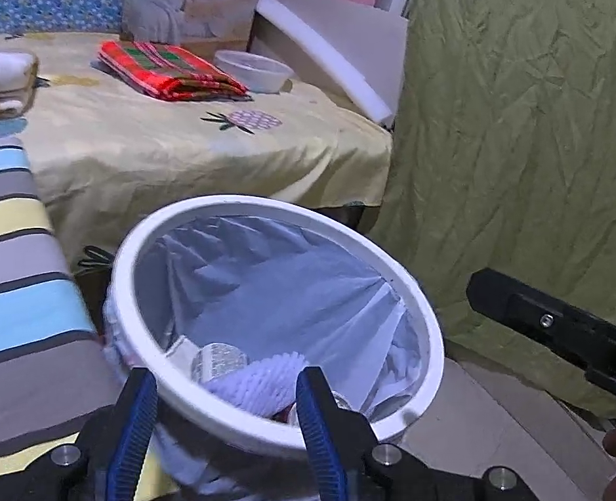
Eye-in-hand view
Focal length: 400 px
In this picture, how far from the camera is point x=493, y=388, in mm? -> 1070
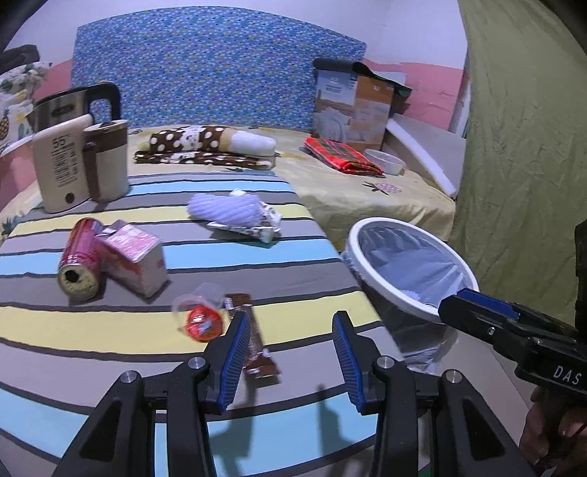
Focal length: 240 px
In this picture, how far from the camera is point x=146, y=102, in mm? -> 1038
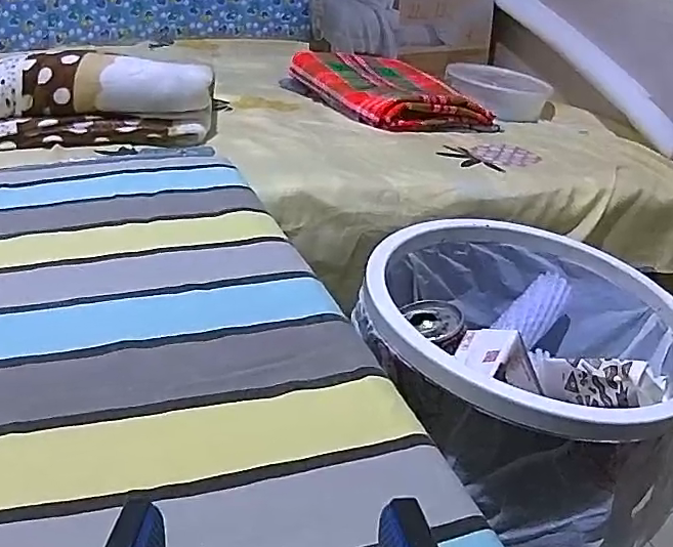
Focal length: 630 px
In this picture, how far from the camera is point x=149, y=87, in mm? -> 821
